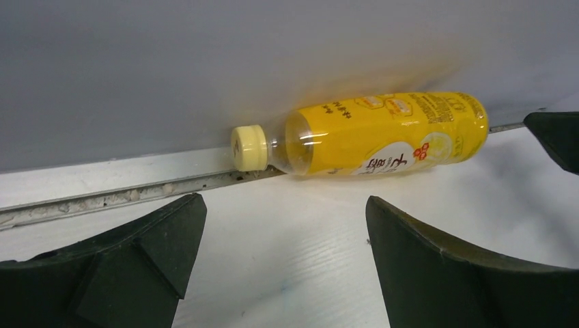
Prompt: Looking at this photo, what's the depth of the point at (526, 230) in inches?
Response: Approximately 13.8 inches

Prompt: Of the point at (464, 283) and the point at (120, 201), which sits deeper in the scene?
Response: The point at (120, 201)

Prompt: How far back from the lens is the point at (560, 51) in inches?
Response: Approximately 12.8 inches

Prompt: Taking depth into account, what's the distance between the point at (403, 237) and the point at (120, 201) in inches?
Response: Approximately 6.2 inches

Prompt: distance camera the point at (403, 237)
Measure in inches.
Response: Approximately 3.8 inches

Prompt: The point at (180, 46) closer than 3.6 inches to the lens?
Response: Nope

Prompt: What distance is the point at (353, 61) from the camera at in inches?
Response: Approximately 7.7 inches

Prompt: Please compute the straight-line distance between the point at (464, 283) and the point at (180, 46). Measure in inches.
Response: Approximately 5.4 inches

